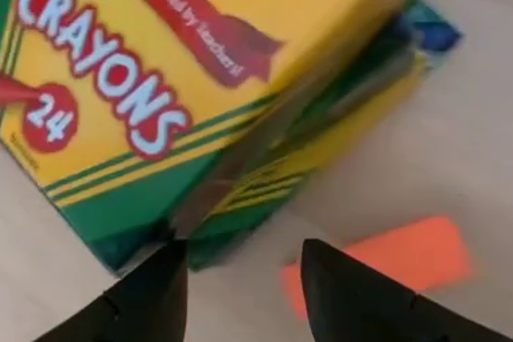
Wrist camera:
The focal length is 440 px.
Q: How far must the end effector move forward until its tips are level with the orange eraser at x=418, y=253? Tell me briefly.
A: 1.0 inches forward.
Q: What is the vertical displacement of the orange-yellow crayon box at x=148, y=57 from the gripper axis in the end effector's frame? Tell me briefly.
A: A correction of 1.9 inches up.
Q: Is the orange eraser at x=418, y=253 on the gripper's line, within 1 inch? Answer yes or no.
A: No
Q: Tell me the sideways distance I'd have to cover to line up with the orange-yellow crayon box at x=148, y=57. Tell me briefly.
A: Maybe 0.9 inches to the left.
